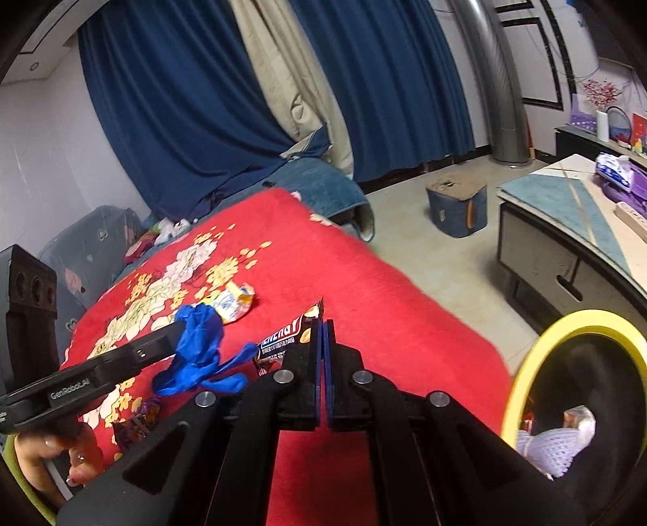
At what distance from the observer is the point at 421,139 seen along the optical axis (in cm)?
164.0

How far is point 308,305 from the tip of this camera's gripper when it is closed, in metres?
0.126

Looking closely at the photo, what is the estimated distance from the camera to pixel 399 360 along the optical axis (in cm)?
16.9

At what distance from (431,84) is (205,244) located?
1967mm

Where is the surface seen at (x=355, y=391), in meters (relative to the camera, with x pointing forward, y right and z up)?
(0.074, 0.011, -0.041)

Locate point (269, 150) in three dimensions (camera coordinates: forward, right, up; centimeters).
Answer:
(152.1, -35.1, 77.9)

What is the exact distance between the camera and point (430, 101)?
57.84 inches

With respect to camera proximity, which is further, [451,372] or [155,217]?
[155,217]

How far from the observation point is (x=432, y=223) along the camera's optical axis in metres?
1.292

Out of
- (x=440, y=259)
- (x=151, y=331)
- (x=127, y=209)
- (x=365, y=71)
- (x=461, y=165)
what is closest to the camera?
(x=151, y=331)

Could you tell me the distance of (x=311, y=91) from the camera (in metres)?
1.289

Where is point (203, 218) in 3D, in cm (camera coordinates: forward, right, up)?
(124.3, -65.4, 26.1)

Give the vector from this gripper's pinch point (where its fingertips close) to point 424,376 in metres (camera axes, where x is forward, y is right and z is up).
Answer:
(0.022, 0.071, -0.042)

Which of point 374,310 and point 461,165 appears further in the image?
point 461,165

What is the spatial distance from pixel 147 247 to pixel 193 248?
43.14 inches

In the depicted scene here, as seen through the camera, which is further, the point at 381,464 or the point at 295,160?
the point at 295,160

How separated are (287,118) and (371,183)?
0.834 meters

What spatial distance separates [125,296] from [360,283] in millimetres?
592

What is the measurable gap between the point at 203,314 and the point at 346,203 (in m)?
0.833

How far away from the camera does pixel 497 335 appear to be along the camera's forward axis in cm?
66.6

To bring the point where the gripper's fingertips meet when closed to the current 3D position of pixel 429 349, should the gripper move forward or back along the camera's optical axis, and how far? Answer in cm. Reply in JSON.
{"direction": "forward", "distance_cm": 3.8}

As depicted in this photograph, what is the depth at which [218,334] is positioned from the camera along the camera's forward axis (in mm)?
144

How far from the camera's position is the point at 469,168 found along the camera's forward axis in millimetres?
1688

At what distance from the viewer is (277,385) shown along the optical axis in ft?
0.239

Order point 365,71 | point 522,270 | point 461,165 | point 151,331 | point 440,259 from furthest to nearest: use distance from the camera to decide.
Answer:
point 461,165 → point 365,71 → point 440,259 → point 522,270 → point 151,331

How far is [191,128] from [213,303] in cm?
161.6

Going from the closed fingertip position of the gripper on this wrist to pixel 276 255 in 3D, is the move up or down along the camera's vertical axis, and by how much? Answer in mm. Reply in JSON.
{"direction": "up", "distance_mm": 51}
